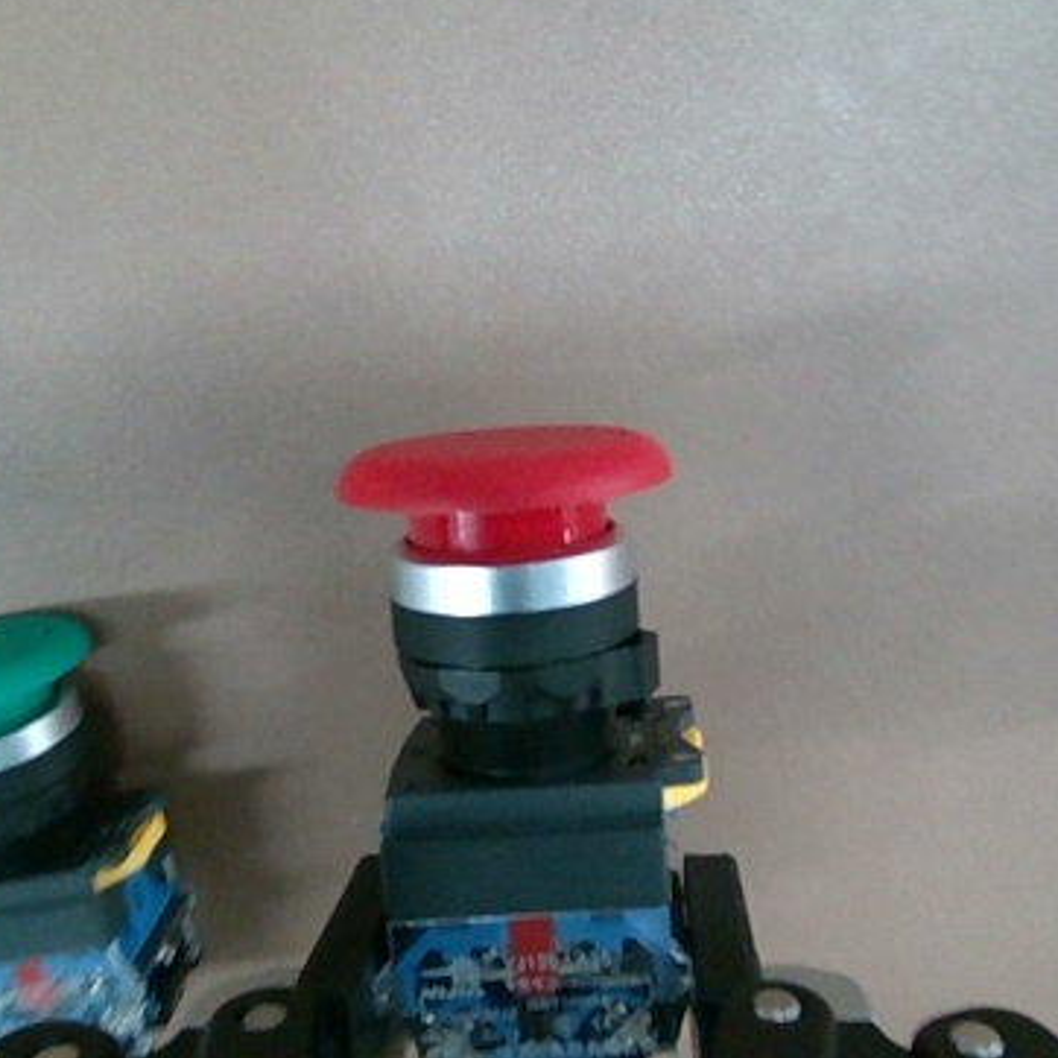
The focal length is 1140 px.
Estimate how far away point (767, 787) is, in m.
0.222
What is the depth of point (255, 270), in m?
0.198
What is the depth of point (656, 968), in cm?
13.1
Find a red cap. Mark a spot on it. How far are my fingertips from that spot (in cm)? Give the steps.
Where the fingertips would meet: pixel (545, 913), depth ≈ 16.4 cm
Red cap: pixel (480, 495), depth ≈ 12.3 cm
Forward = object depth − fingertip depth = 12.3 − 16.4 = -4.1 cm
Right of the fingertips ≈ -0.4 cm
Down from the fingertips ≈ -6.0 cm
Distance = √(forward² + right² + down²) = √((-4.1)² + (-0.4)² + (-6.0)²) = 7.3 cm
